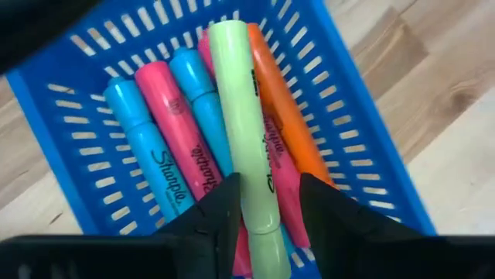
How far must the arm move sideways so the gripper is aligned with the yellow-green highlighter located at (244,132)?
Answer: left 0.5 in
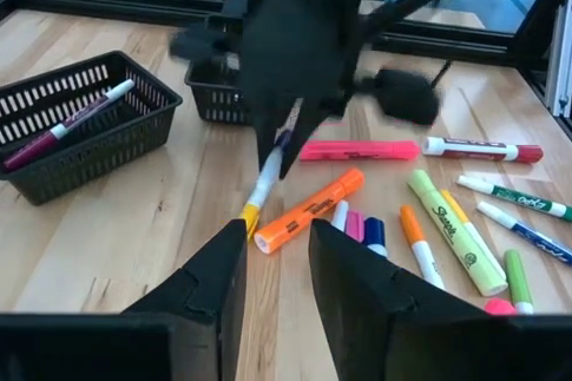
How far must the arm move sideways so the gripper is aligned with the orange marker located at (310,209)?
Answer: right 1.6 in
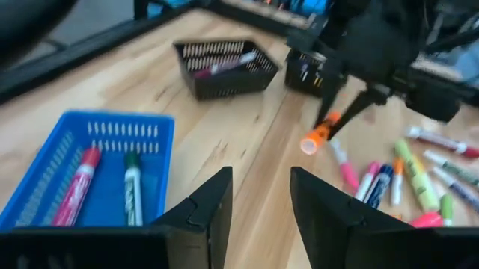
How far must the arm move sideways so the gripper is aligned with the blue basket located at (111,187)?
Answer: left 5.9 in
